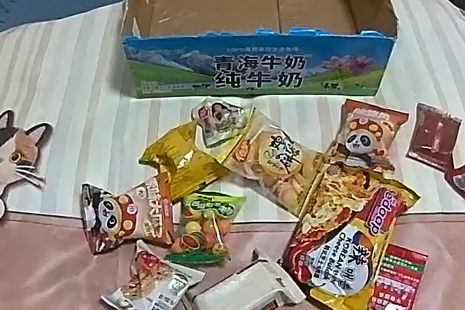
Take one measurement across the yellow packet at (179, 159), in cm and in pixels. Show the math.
Real span ≈ 7.3 cm
Opposite edges: (163, 135), (199, 188)
Apparent span = √((199 − 163)² + (188 − 135)²) = 64 px
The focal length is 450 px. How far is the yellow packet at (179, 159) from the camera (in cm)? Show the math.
Depth = focal length × real span / apparent span = 450 × 7.3 / 64 = 51.3 cm
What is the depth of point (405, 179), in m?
0.494
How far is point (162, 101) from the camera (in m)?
0.553
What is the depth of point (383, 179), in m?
0.486
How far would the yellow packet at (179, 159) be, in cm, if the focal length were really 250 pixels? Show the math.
Depth = focal length × real span / apparent span = 250 × 7.3 / 64 = 28.5 cm
